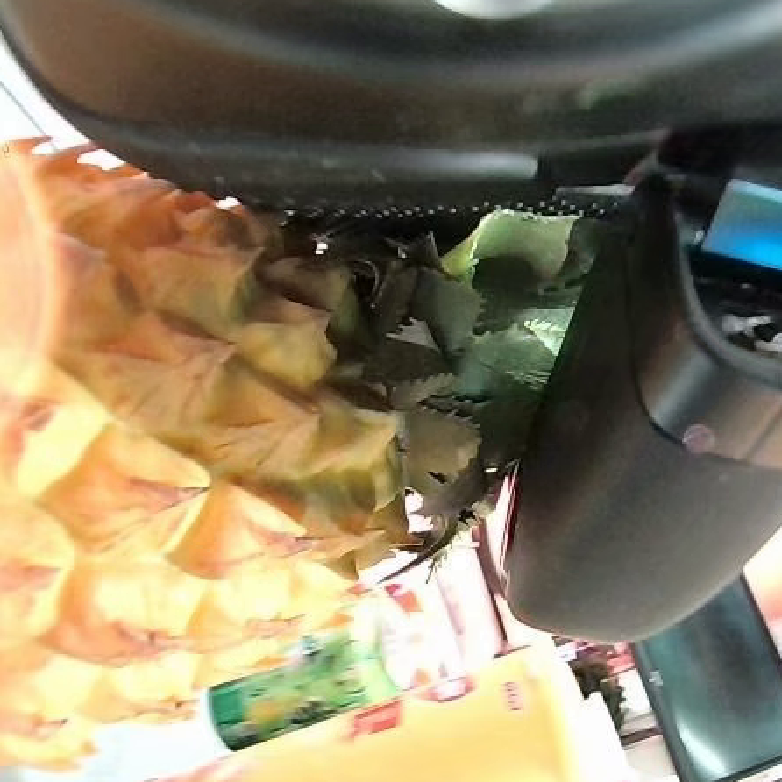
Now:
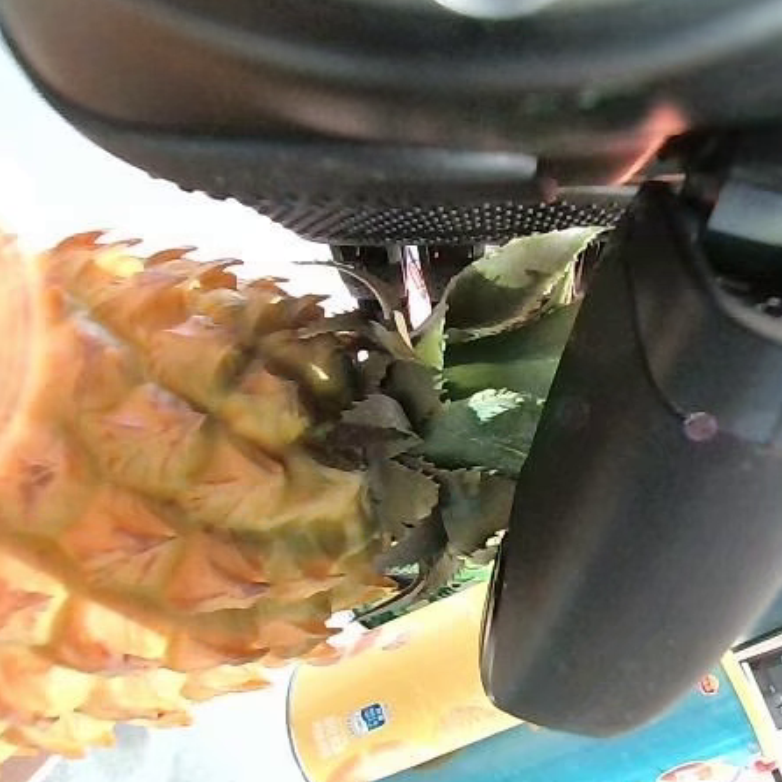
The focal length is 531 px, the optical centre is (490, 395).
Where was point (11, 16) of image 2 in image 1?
on the gripper
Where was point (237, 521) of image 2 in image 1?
moved
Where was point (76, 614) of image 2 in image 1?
moved
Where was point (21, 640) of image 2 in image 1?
moved
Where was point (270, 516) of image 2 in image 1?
moved
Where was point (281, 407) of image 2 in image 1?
moved
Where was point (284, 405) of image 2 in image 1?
moved
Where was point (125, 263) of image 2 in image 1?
moved
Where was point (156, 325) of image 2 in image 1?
moved
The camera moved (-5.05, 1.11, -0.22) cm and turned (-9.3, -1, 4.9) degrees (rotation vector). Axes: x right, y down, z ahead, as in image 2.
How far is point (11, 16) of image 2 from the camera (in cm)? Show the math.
Match in image 1: it moves with the camera, so can't triangulate
Depth ≈ 4.2 cm
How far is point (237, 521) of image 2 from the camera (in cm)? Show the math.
Match in image 1: it moved, so can't triangulate
Depth ≈ 8.3 cm
